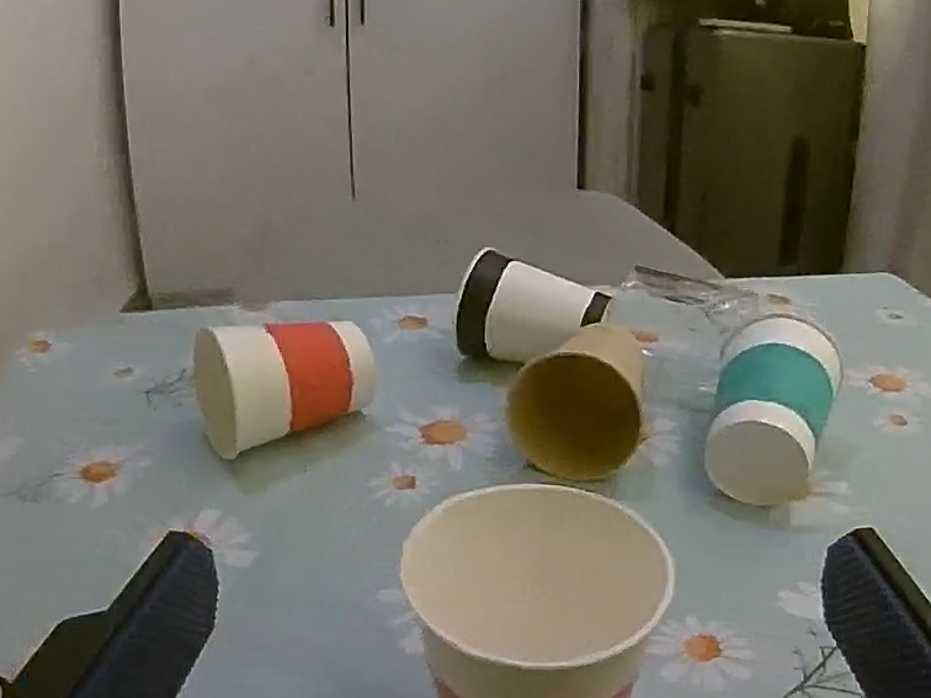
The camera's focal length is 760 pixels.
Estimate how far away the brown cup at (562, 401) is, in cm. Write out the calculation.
Actual span ≈ 6.8 cm
Opposite edges: (507, 401), (640, 401)
Span in pixels = 640 − 507 = 133 px
Depth = focal length × actual span ÷ span in pixels = 760 × 6.8 ÷ 133 = 38.9 cm
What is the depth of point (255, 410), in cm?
37.7
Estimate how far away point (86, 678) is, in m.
0.070
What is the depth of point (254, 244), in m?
1.604
